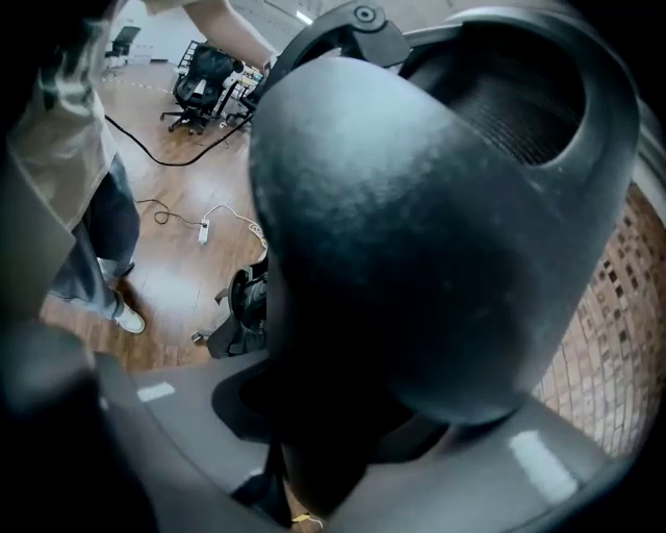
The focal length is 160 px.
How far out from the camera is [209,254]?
91.9cm
